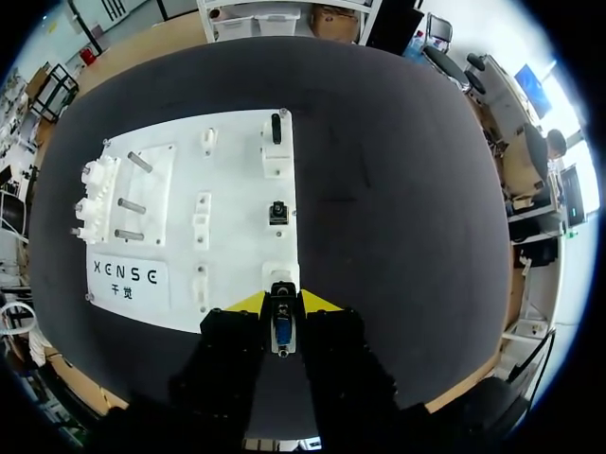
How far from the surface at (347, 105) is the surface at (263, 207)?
18.2 cm

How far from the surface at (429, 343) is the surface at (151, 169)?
42.0 cm

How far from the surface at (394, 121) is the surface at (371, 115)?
3.8 cm

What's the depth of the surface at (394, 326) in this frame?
19.0 cm

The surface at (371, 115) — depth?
23.5 cm

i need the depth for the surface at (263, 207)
19.6 cm

